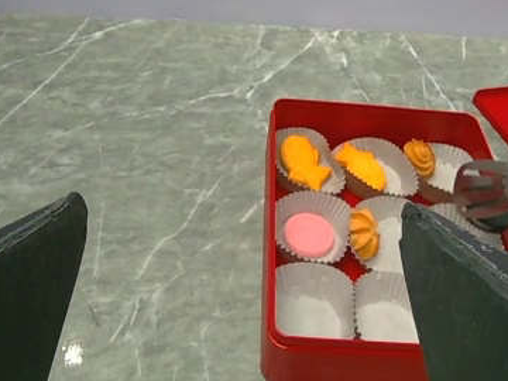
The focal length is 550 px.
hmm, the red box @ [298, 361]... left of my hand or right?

right

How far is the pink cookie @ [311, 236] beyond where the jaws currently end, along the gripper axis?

about 6.4 in

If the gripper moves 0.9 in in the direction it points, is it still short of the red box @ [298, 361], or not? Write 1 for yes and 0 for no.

1

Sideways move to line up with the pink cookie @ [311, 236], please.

right 1.8 in

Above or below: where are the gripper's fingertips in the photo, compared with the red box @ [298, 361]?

above

